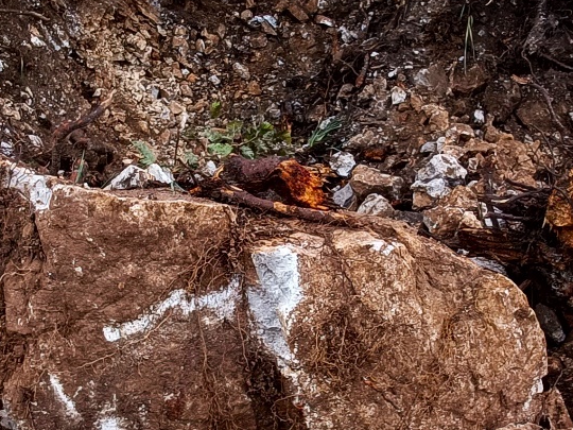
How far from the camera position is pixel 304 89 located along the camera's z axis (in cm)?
453

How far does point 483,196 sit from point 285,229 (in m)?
1.36

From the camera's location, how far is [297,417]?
2.12 meters

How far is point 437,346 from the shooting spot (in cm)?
230

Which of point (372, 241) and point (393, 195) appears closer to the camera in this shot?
point (372, 241)

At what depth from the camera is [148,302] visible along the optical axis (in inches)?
79.6

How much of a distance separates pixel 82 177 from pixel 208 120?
1.25 meters

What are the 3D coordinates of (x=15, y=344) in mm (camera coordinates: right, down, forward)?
(-838, 398, 2013)

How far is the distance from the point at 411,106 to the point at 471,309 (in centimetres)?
195

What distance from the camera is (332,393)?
2109 mm

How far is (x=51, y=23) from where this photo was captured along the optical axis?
3978mm

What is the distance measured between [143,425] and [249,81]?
298cm

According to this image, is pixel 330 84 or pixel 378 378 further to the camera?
pixel 330 84

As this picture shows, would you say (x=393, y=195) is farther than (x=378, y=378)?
Yes

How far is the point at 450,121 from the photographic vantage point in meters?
4.06

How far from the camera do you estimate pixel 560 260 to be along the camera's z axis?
2.92 metres

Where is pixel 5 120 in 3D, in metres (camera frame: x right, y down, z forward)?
(-1.50, -0.50, 3.56)

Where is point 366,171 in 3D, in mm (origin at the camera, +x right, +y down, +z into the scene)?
(400, -220, 3762)

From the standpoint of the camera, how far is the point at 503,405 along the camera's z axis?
2.41 meters

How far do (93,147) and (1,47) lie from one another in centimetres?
83

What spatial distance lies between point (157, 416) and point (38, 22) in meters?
2.75

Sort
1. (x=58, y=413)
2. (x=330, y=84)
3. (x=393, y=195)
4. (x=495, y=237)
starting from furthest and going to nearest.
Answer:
1. (x=330, y=84)
2. (x=393, y=195)
3. (x=495, y=237)
4. (x=58, y=413)

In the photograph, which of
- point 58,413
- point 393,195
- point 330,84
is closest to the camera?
point 58,413
